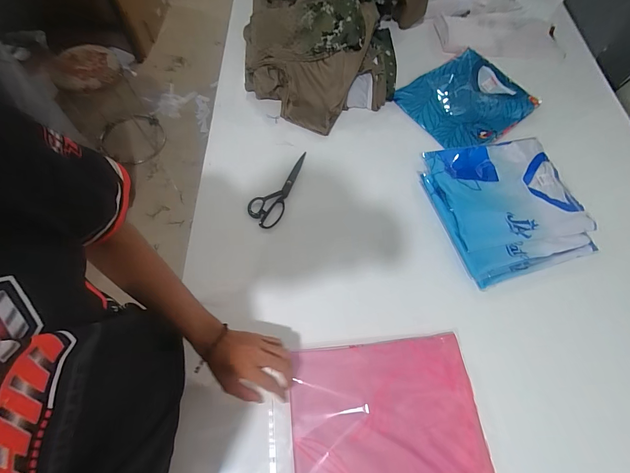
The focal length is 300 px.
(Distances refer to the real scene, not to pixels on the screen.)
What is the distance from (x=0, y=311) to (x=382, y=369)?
0.512 metres

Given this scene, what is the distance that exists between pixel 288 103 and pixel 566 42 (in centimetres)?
91.1

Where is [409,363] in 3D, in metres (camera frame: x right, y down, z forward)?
(0.171, 0.230, 0.541)

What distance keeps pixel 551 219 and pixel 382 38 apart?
0.611 metres

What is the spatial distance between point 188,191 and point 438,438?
1.554 meters

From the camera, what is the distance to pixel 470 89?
0.848 metres

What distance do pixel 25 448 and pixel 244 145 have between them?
65.9cm

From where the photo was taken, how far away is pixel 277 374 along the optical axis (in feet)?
1.506

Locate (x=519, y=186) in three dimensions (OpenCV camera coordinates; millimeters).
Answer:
(476, -116, 696)

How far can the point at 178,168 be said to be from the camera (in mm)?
1694

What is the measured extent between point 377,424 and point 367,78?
2.550 ft

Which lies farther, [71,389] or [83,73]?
[83,73]

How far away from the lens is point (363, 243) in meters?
0.656

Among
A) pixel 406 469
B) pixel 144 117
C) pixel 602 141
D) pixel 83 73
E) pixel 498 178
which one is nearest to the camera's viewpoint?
pixel 406 469

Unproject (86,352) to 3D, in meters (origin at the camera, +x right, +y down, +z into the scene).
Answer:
(-0.182, 0.093, 0.238)

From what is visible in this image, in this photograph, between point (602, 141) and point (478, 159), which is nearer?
point (478, 159)

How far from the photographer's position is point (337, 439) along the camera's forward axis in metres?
0.493

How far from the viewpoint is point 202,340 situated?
1.522ft

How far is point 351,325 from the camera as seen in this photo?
0.596 metres

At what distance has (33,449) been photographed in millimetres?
192

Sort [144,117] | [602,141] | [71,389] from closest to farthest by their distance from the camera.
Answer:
[71,389]
[602,141]
[144,117]

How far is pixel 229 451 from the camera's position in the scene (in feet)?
1.595

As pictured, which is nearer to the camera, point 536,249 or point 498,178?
point 536,249
